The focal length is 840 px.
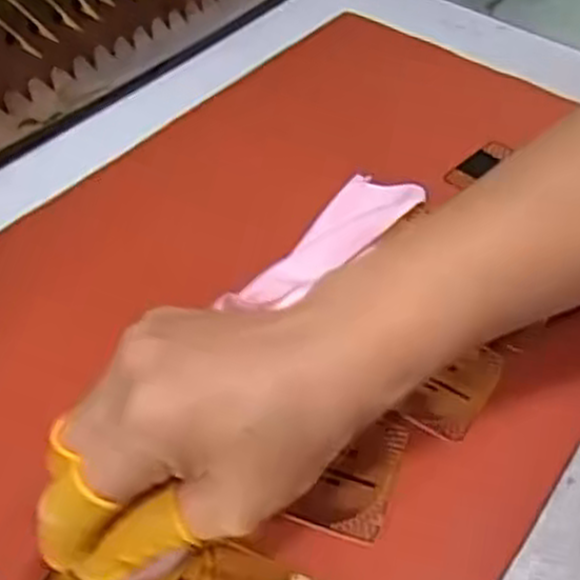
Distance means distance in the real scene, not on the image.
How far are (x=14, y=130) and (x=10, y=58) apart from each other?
1.48 inches

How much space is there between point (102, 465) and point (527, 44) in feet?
1.42

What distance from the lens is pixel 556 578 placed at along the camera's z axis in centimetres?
29.9

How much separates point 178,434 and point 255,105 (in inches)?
10.73

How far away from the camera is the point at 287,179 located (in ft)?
1.59

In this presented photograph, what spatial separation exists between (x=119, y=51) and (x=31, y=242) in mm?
124

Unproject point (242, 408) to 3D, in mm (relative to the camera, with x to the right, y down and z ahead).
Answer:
(-13, 34, 256)

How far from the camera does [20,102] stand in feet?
1.38

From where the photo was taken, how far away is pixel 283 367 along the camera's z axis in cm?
26.8

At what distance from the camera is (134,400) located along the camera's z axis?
0.25 metres

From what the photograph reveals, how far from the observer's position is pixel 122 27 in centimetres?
44.8

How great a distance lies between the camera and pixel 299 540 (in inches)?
11.72

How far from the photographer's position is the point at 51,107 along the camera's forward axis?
43.7 centimetres

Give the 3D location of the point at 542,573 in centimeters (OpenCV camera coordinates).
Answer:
(8.8, 9.6, 30.0)

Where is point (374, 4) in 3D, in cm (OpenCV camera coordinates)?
(6.3, -21.5, 60.4)

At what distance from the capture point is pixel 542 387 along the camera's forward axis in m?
0.35
